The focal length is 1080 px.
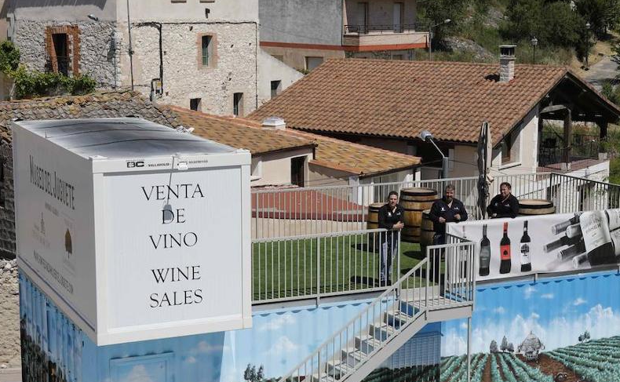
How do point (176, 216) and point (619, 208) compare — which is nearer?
point (176, 216)

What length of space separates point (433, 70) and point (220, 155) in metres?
19.4

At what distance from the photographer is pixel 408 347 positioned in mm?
17357

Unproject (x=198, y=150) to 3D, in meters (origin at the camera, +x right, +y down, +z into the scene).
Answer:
(-1.47, -0.54, 14.33)

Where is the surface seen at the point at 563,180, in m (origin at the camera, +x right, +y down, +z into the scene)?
(5.00, -0.20, 21.17)

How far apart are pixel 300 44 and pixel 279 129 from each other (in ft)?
79.1

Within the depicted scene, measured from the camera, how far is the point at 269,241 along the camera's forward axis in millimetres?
16896

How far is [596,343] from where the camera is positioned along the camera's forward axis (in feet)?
61.3

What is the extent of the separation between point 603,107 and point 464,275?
17.2 meters

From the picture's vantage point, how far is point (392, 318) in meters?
16.4

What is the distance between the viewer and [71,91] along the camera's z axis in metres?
36.5

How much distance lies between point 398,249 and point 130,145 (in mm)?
4979

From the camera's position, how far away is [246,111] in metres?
40.9

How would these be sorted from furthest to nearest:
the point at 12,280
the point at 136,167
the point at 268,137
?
1. the point at 268,137
2. the point at 12,280
3. the point at 136,167

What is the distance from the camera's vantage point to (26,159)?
1637 centimetres

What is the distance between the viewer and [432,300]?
16.7 m

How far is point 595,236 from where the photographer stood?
18.2 metres

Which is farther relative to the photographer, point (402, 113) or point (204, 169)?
point (402, 113)

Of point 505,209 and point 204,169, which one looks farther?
point 505,209

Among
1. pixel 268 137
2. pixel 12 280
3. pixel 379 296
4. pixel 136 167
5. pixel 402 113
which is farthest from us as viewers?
pixel 402 113

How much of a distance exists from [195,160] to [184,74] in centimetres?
2522

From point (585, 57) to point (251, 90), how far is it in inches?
1458

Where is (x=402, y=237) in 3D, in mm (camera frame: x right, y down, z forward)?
(1691, 848, 19756)
